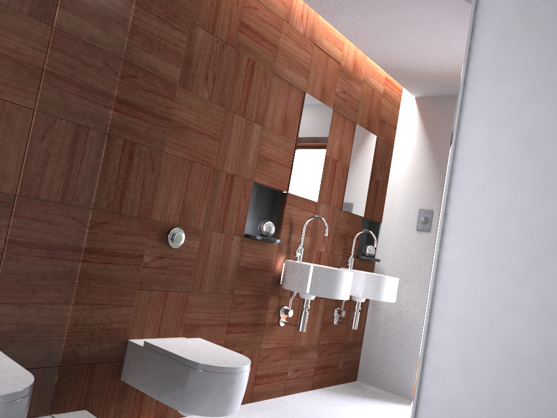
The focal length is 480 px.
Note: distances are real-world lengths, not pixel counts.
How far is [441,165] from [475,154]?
0.07 metres

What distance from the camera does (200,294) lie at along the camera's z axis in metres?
1.49

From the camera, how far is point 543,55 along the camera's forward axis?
1.00 meters

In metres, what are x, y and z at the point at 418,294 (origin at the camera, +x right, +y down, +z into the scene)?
(0.31, 0.19, 1.06)

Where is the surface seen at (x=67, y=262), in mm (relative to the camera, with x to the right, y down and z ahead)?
(-832, 209, 1904)

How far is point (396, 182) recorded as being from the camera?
1140 millimetres

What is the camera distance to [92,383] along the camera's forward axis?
1.76 metres

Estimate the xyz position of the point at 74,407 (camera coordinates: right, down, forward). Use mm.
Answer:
(-763, 743, 1803)

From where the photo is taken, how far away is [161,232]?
1.66 metres

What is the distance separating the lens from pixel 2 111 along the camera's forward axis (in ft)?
5.53

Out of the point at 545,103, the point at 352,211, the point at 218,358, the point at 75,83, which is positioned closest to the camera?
the point at 545,103

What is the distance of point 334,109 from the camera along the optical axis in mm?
1289

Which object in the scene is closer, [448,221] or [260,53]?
[448,221]

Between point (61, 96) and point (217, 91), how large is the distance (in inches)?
26.2

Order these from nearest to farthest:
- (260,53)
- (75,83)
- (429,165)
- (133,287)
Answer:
(429,165), (260,53), (133,287), (75,83)

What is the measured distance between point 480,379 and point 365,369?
9.8 inches

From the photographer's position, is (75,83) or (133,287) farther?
(75,83)

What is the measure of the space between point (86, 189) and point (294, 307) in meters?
1.11

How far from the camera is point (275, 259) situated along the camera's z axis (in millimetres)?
1327

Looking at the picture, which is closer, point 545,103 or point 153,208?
point 545,103

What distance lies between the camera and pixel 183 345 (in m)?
1.49

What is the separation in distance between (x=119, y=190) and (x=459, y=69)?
1306 mm

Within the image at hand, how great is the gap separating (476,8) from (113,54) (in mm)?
1439
